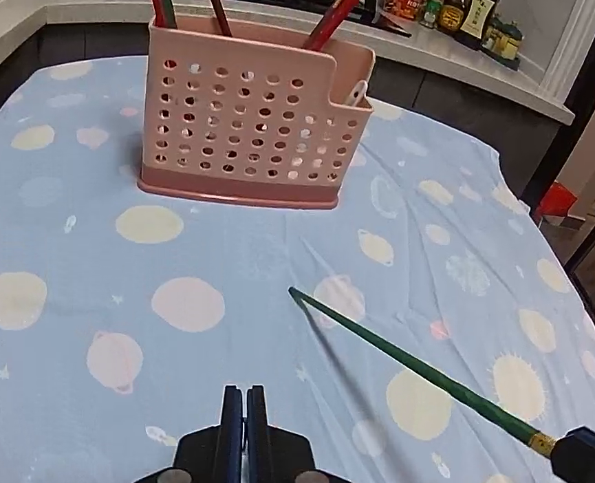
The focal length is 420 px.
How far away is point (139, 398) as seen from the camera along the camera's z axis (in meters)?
0.214

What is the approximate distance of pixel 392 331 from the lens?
30.5 cm

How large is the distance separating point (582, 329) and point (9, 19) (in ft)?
2.975

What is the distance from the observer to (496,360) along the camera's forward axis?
314 millimetres

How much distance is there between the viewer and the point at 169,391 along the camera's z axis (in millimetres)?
224

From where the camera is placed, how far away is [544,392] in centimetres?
30.3

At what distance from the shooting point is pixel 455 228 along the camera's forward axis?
0.435m

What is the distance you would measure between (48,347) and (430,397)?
0.834 ft

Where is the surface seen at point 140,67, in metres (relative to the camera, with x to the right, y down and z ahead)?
(-0.200, -0.237, 0.503)

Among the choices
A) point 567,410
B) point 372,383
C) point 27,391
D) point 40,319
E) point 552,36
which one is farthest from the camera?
point 552,36

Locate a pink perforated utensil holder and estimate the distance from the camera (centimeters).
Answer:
[251,123], 31.8 centimeters

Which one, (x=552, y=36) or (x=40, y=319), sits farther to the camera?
(x=552, y=36)

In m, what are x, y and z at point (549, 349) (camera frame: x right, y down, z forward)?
(0.245, 0.095, 0.344)

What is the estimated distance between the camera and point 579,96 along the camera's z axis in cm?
99.6

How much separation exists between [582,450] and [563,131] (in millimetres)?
1221

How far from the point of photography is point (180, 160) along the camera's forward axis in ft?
1.105

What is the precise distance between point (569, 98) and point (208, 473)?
4.434 feet
